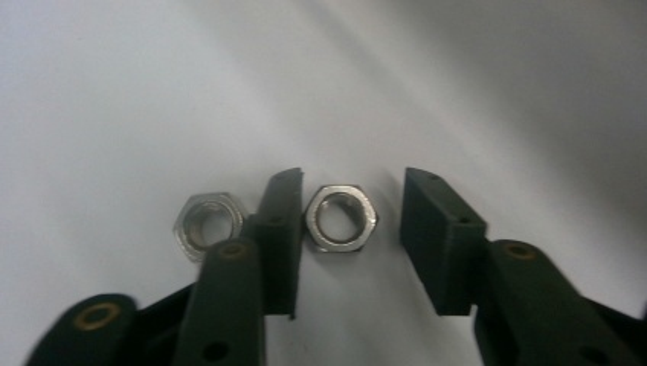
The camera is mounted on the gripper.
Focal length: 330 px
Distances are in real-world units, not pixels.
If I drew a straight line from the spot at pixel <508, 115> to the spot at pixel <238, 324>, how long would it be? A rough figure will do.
5 inches.
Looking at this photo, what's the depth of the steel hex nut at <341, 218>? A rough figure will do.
4 inches.
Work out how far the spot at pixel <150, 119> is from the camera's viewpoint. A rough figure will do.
5 inches.
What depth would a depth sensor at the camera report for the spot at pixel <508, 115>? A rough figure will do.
5 inches.
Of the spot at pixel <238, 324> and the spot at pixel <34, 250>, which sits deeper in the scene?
The spot at pixel <34, 250>.
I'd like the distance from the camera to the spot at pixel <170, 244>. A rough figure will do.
4 inches.
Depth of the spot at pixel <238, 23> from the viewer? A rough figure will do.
5 inches.
